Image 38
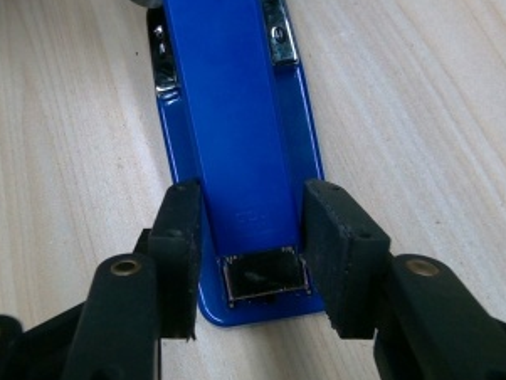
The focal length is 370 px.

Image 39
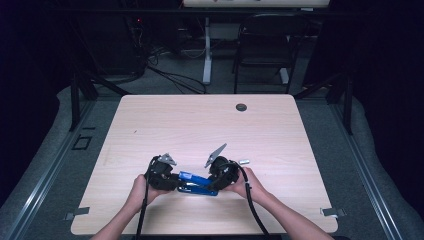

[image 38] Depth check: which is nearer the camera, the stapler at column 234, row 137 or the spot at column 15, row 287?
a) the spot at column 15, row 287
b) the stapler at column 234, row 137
b)
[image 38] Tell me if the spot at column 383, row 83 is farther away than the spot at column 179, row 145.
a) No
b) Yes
b)
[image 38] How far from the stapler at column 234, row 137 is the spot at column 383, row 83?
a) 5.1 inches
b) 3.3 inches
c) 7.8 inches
b)
